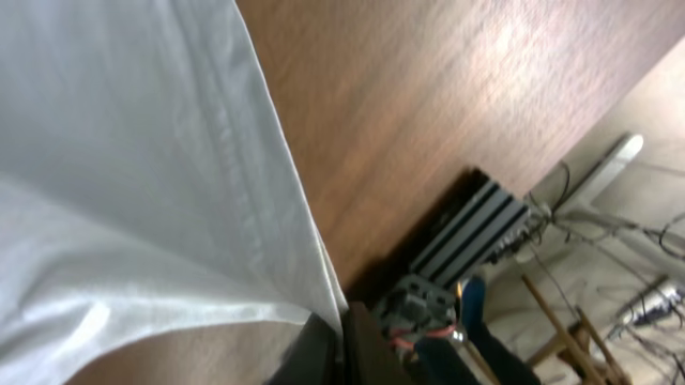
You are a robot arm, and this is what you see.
As the crow flies, the surface at (498, 274) to the surface at (104, 105) is 1552 millimetres.
The direct distance between the surface at (684, 212) and the surface at (627, 171) works out to 455 millimetres.
Between the surface at (684, 212) and the surface at (620, 48), the greater distance from the camera belongs to the surface at (684, 212).
Taking the surface at (328, 364) as the reference, the surface at (498, 274) is farther away by 1406 millimetres.
Checking the surface at (627, 171) against the surface at (392, 360), the farther from the camera turns out to be the surface at (627, 171).
The depth at the surface at (104, 105) is 214 millimetres.
The surface at (620, 48) lies at a distance from the surface at (328, 364) of about 327 millimetres.
